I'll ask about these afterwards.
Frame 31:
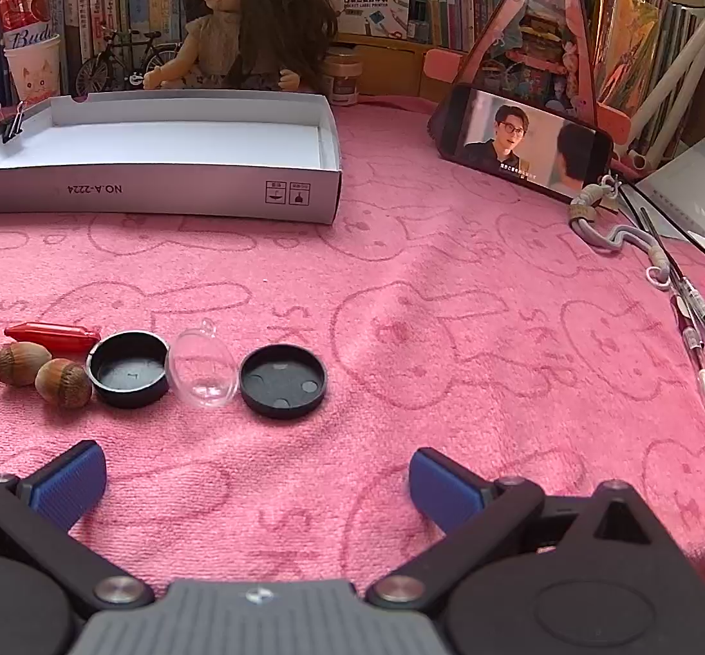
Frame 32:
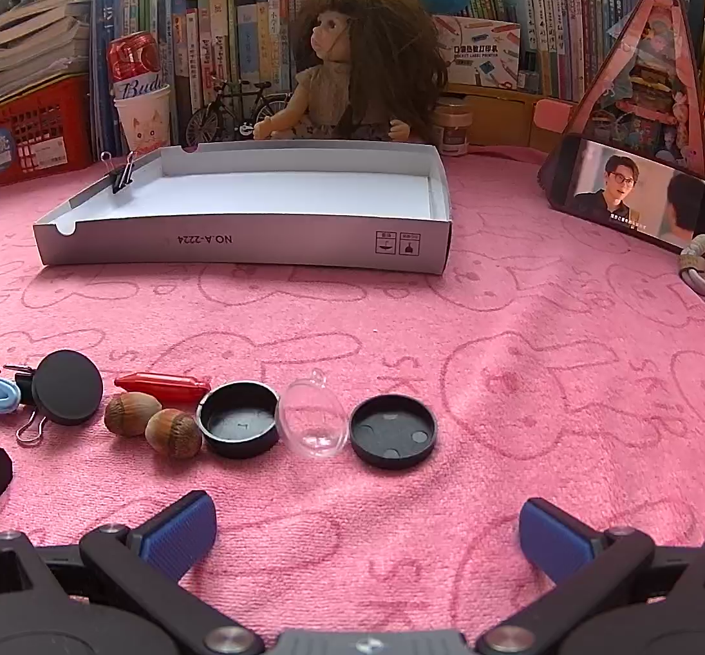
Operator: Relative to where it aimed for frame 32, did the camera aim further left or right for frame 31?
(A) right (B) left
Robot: A
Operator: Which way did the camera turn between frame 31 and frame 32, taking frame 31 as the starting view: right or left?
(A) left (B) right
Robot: A
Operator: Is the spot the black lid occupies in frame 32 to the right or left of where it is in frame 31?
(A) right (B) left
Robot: A
